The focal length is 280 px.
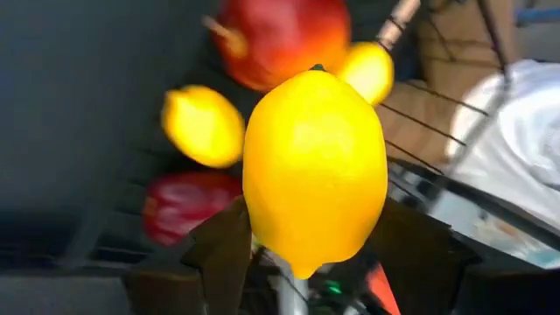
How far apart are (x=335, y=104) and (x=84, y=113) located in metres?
0.18

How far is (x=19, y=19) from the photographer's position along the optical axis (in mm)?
155

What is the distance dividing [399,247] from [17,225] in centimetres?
25.5

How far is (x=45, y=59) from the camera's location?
16.8cm

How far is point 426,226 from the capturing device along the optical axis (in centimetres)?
7.5

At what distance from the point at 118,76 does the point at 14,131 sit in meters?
0.07

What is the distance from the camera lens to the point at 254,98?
0.25 metres

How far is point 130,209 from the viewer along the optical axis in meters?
0.24

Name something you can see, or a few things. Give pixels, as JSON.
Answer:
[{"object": "apple", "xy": [280, 39]}]

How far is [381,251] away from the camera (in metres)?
0.09

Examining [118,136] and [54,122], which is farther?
[118,136]

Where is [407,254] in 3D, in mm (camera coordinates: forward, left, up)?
(76, -34, -26)

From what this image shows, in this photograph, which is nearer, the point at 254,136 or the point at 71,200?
the point at 254,136

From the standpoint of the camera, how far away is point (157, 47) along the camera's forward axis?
0.19m

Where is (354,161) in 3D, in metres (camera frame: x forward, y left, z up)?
(0.083, -0.021, 0.000)

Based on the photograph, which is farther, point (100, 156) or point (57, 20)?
point (100, 156)

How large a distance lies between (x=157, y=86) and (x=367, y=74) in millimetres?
174

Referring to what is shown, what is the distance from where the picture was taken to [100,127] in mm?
199
